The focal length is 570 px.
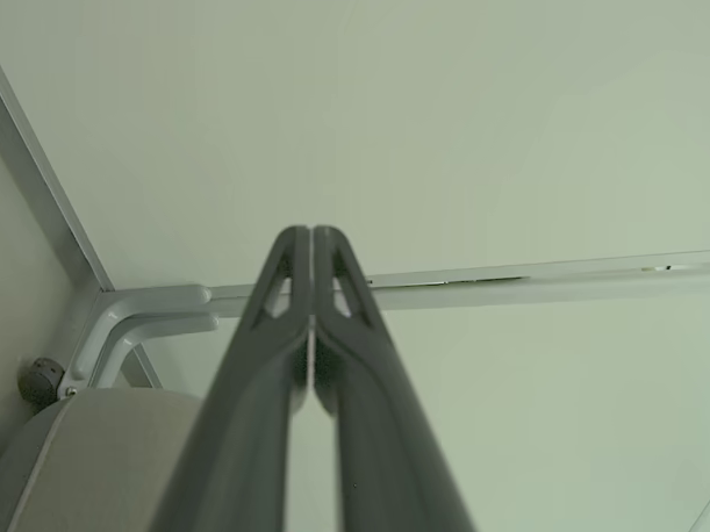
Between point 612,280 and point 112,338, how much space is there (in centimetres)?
76.4

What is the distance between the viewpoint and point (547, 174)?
29.38 inches

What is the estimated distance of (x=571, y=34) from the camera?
24.21 inches

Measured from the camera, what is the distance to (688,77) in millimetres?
651

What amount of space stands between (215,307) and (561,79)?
0.59 meters

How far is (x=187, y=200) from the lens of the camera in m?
0.75

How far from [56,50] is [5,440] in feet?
1.61

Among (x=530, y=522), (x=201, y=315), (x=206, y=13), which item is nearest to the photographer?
(x=206, y=13)

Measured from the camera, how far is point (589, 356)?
3.261ft

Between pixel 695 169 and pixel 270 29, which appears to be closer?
pixel 270 29

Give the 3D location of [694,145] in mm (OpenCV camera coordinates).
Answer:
(411, -147, 717)

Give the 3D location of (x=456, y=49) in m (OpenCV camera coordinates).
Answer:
(0.112, -0.239, 0.623)

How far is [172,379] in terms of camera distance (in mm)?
1014

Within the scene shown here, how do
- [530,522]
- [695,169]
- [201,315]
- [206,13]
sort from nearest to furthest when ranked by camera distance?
1. [206,13]
2. [695,169]
3. [201,315]
4. [530,522]

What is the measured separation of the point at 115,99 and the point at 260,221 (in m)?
0.25

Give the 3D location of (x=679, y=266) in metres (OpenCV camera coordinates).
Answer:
(0.463, -0.001, 0.863)

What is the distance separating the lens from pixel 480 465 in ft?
4.03

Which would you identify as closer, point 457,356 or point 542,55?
point 542,55

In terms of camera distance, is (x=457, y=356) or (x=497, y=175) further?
(x=457, y=356)

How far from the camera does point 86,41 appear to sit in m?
0.59

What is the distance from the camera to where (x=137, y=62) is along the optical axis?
24.07 inches

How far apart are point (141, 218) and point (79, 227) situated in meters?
0.09

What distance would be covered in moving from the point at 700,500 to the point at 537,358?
65.2 cm
